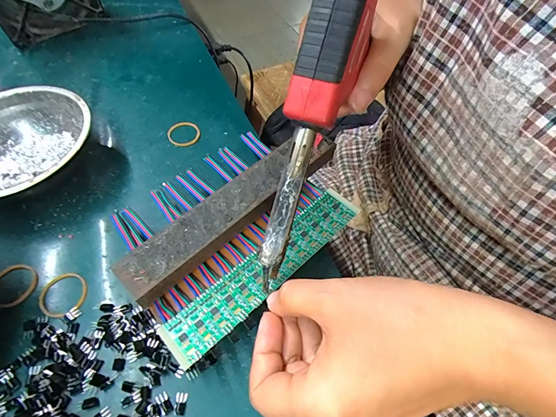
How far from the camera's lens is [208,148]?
313mm

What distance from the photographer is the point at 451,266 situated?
0.820ft

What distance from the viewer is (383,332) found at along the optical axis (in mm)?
143

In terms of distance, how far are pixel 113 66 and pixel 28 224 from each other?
220mm

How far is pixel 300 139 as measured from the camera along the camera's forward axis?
183mm

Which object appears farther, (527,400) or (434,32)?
(434,32)

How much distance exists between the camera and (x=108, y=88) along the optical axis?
0.369 m

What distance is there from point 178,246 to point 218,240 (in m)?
0.027

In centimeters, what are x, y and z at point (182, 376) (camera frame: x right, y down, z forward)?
(-6.1, 10.7, 20.3)

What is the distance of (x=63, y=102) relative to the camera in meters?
0.303

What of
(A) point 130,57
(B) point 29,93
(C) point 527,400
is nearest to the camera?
(C) point 527,400

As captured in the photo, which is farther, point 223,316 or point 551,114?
point 223,316

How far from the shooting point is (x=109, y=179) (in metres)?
0.292

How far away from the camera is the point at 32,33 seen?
16.14 inches

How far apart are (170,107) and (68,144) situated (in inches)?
4.13

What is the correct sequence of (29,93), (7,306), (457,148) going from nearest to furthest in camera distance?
(457,148)
(7,306)
(29,93)

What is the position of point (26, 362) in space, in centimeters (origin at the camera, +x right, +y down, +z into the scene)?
(-16.2, 9.9, 20.7)

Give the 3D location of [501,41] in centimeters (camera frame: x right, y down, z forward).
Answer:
(10.5, -7.8, 15.0)

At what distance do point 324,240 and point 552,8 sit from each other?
0.171 m

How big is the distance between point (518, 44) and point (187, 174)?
0.759ft

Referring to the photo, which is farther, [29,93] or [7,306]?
[29,93]

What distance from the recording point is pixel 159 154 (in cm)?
31.0

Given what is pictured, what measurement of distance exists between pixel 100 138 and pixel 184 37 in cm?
19.3
